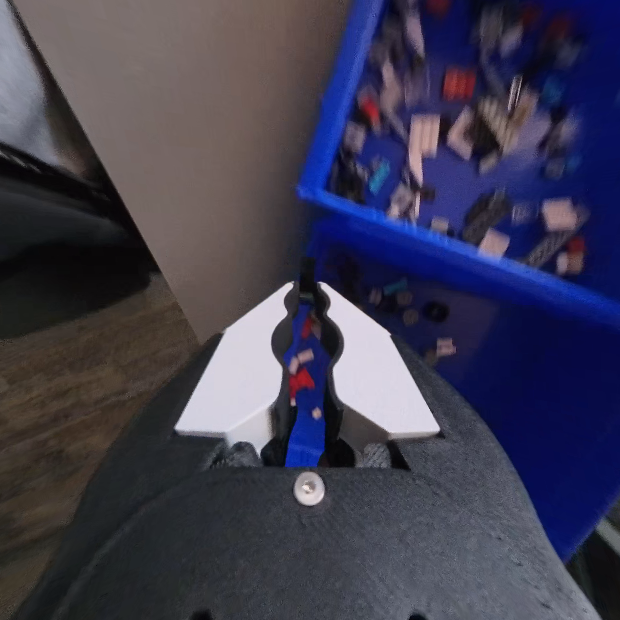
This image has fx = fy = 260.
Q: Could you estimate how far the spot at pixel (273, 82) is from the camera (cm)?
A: Approximately 21.5 centimetres.
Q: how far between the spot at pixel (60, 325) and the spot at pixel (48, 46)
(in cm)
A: Approximately 124.0 centimetres.
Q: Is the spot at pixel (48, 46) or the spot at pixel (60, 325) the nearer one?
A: The spot at pixel (48, 46).
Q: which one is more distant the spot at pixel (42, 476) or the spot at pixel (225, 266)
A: The spot at pixel (42, 476).
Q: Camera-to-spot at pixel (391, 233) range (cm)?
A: Approximately 15.8 centimetres.
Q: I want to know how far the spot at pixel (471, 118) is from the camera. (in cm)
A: Approximately 21.9 centimetres.
